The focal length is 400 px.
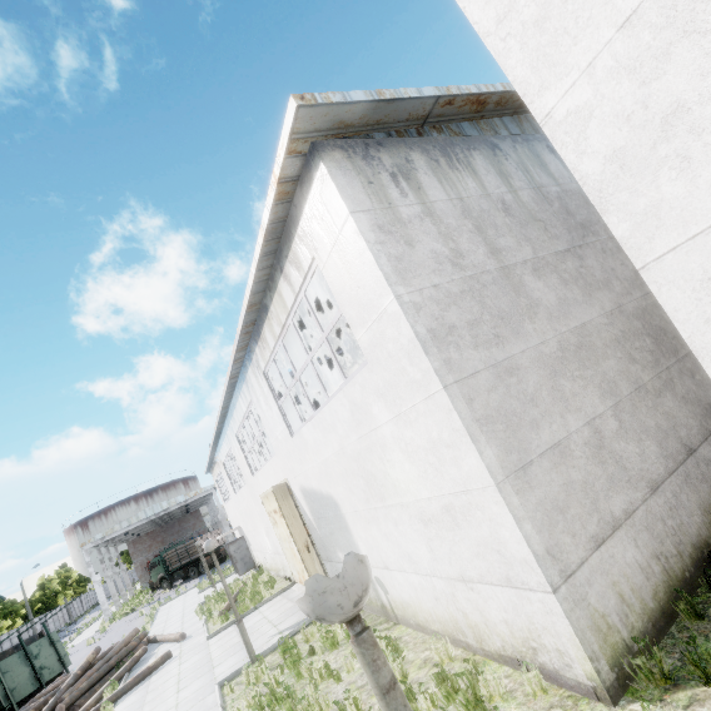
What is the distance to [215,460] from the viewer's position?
2755cm

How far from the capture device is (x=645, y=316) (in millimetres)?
7370

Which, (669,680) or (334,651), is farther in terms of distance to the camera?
(334,651)

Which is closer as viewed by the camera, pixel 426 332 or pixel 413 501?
pixel 426 332

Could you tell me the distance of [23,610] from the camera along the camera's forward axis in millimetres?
66937

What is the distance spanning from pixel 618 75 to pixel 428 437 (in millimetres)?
4299

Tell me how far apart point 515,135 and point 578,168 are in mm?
6249

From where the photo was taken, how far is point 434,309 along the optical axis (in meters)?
5.52

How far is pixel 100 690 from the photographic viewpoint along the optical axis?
14.5m

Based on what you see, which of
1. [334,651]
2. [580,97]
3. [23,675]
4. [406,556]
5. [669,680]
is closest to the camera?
[580,97]

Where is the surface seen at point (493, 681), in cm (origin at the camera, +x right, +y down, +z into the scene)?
(185, 434, 513)

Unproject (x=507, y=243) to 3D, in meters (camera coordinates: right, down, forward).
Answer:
(2.57, -1.87, 6.70)

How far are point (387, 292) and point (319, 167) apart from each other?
7.13 ft

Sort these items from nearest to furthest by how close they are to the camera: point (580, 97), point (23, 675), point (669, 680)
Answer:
1. point (580, 97)
2. point (669, 680)
3. point (23, 675)

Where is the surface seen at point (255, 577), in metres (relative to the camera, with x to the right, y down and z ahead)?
(-5.54, 12.49, 22.29)

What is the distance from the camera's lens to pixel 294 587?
16451mm

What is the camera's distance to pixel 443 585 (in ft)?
21.3

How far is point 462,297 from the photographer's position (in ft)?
19.1

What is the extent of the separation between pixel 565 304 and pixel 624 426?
6.98 ft

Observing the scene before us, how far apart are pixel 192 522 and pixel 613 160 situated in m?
72.3

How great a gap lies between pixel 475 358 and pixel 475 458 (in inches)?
53.4

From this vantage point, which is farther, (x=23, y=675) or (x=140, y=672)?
(x=23, y=675)

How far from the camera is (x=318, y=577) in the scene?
1.44 meters
